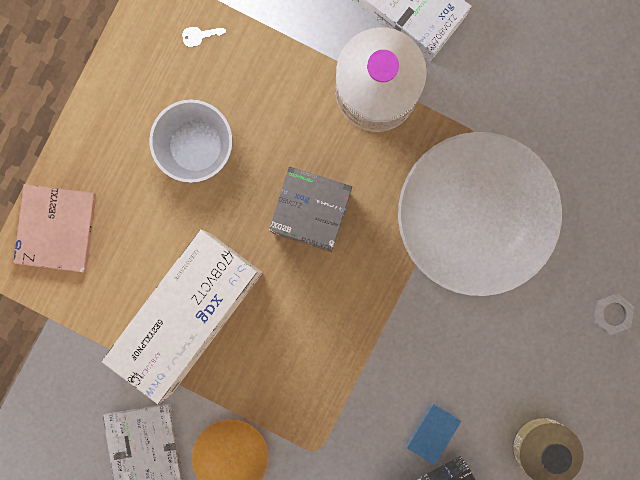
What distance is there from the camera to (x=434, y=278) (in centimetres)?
251.5

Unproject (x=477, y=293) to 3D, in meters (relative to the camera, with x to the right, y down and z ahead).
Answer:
(0.166, 0.056, 2.515)

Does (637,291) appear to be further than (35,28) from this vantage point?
No

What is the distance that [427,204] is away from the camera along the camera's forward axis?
2.55m

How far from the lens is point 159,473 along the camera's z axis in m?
2.52

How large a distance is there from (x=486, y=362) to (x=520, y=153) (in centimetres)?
22.7

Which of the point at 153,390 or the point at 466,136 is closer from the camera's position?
the point at 153,390

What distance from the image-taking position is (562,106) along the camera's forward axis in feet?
8.39

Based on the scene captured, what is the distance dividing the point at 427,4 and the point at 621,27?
9.23 inches

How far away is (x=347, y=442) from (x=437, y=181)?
0.29m

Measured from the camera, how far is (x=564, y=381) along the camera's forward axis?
255.3 cm

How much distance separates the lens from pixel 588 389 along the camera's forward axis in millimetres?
2552

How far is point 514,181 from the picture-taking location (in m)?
2.55

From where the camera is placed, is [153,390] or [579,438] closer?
[153,390]

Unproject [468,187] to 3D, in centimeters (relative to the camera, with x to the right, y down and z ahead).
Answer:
(15.9, -5.6, 255.1)

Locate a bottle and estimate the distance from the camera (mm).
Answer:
(547, 450), 2384 mm

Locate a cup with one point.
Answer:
[190,140]

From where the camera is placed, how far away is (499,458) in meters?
2.55

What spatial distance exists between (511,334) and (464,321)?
52mm
